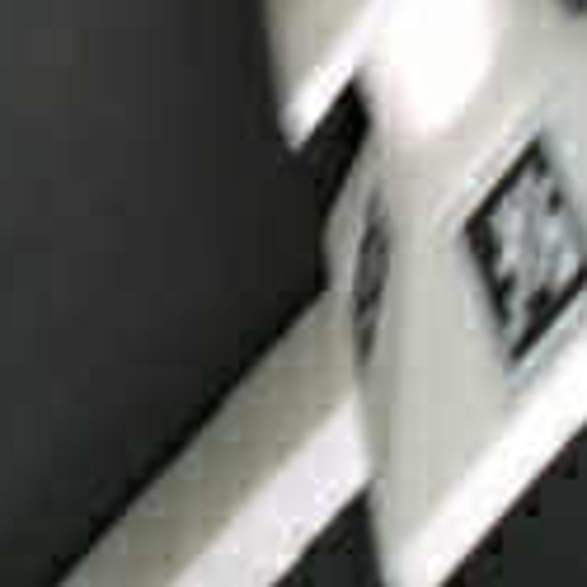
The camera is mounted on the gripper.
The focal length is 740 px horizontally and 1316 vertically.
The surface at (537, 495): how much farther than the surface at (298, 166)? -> 2.6 inches
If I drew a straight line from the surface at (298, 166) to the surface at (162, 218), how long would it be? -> 1.6 inches
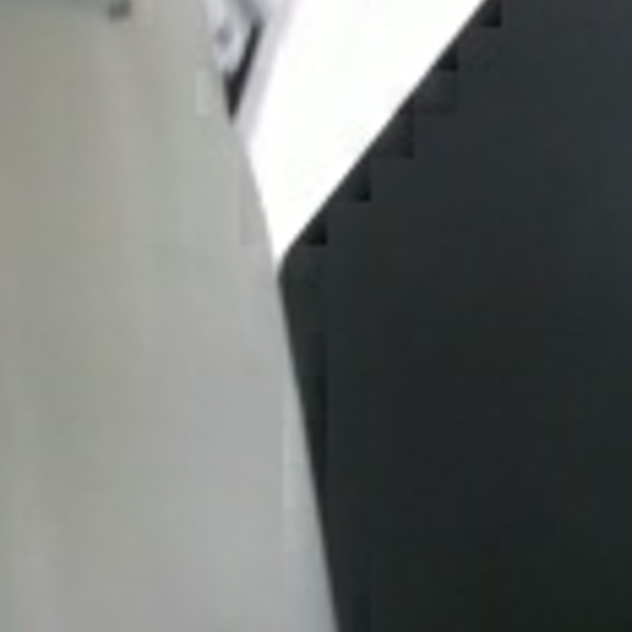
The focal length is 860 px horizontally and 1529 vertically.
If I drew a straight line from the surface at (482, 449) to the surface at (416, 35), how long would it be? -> 5.2 inches
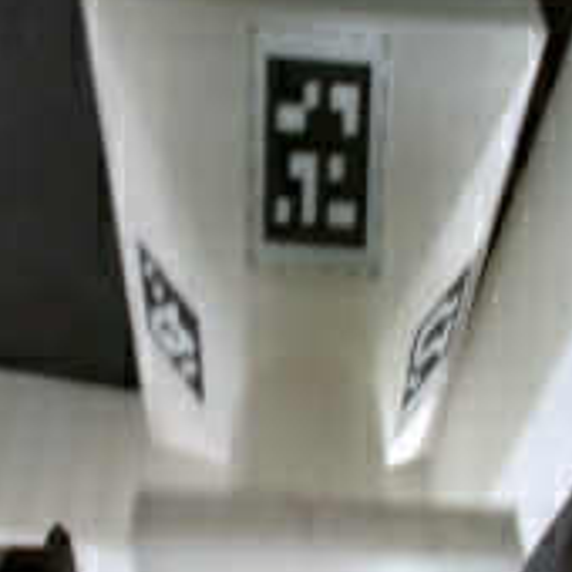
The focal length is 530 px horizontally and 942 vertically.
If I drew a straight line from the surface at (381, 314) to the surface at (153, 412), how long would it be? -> 2.8 inches
